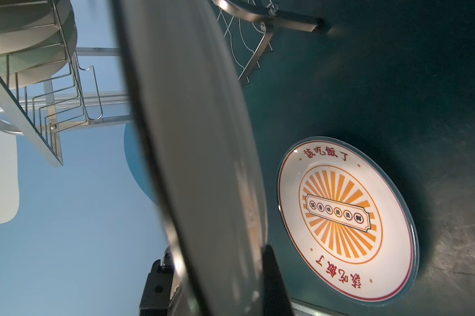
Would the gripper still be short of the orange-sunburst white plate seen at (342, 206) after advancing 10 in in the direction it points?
no
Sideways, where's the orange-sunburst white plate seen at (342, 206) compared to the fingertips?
13.2 cm to the right to line up with the orange-sunburst white plate seen at (342, 206).
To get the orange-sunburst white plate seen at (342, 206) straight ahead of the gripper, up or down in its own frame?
To aim directly at the orange-sunburst white plate seen at (342, 206), the end effector must shift, in its own frame, down.
